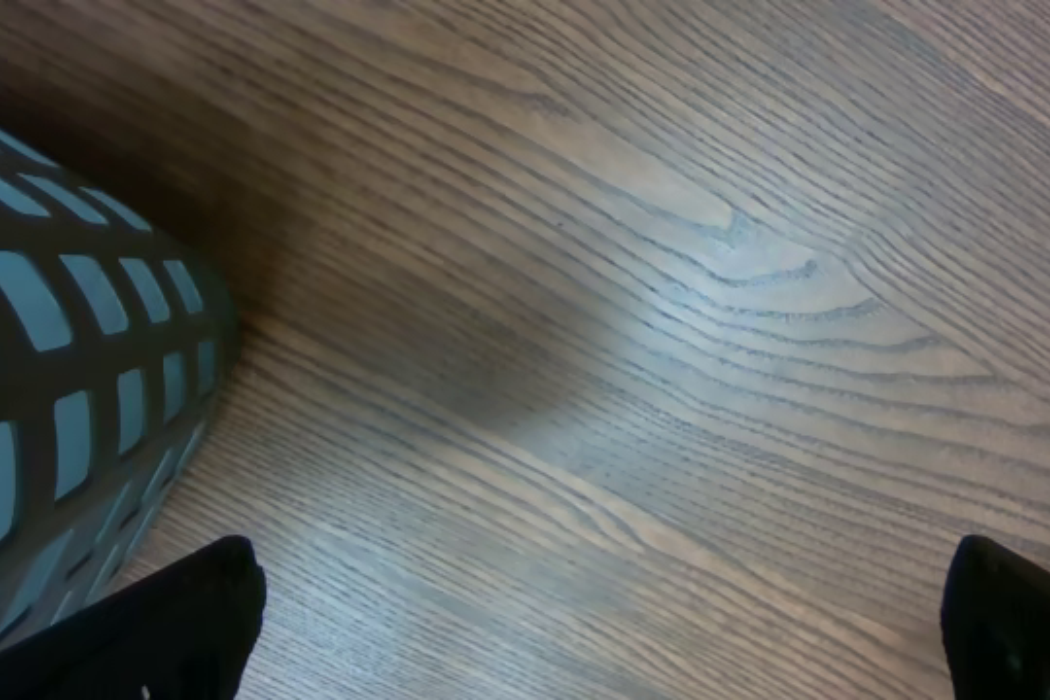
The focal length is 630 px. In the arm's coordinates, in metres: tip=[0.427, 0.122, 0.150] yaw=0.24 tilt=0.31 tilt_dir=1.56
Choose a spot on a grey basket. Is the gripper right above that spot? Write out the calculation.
Grey basket: at (90, 314)
Spot straight below the gripper: (537, 375)
Error right in the image ≈ -0.096 m
Error up in the image ≈ 0.034 m
Image right, in the arm's axes = (cos(yaw), sin(yaw)) = (cos(0.24), sin(0.24)) = (0.971, 0.238)
Image up, in the arm's axes = (-sin(yaw), cos(yaw)) = (-0.238, 0.971)
Move = error right · image right + error up · image up = -0.096 · (0.971, 0.238) + 0.034 · (-0.238, 0.971) = (-0.101, 0.010) m
Target = tip + move = (0.427, 0.122) + (-0.101, 0.010) = (0.326, 0.132) m
Length of the move = √((-0.101)² + 0.010²) = 0.101 m
Lined up (within 0.02 m)? 0.101 ≥ 0.02, so no
